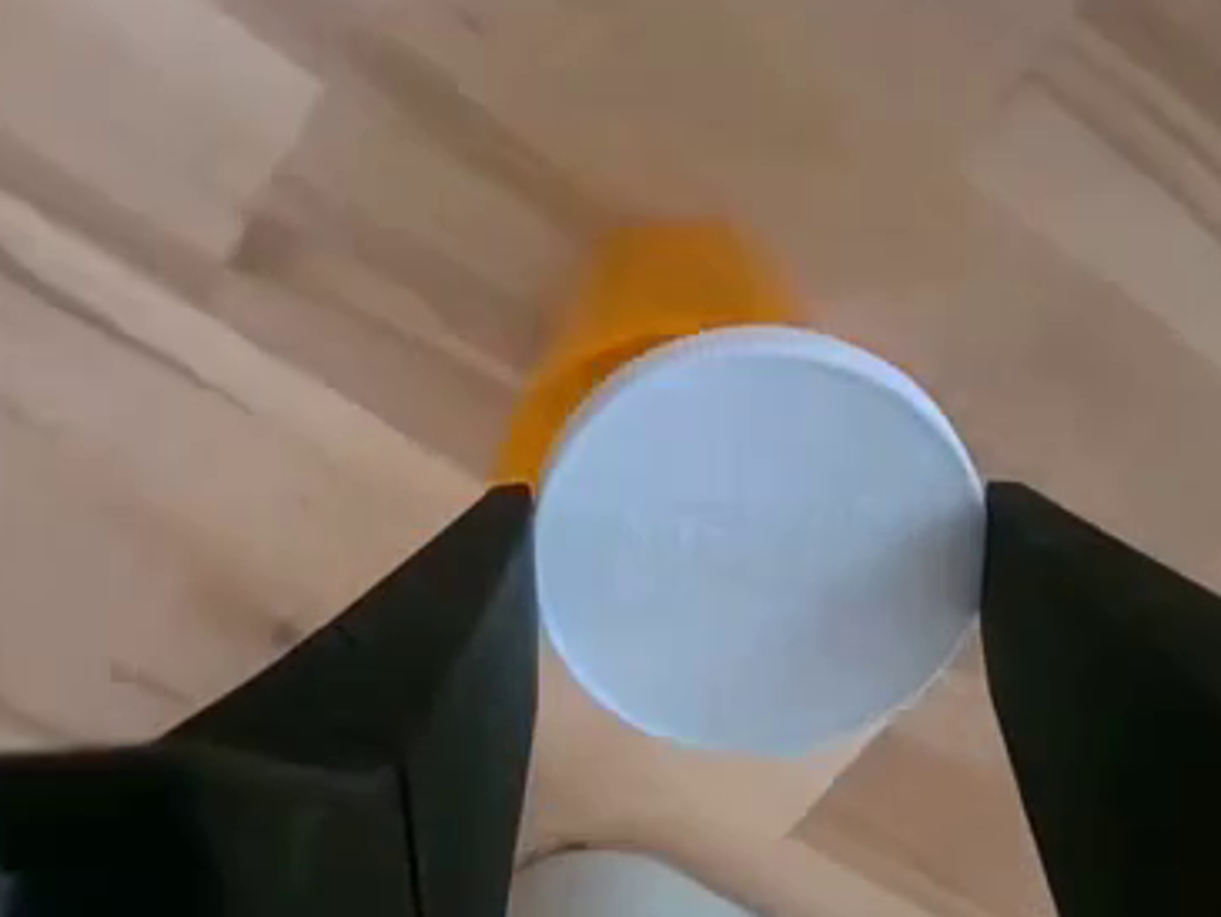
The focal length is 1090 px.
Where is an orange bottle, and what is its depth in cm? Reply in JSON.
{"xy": [754, 533], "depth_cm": 10.0}
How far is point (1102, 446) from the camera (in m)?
0.185
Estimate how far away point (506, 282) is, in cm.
17.6
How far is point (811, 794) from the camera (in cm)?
20.8
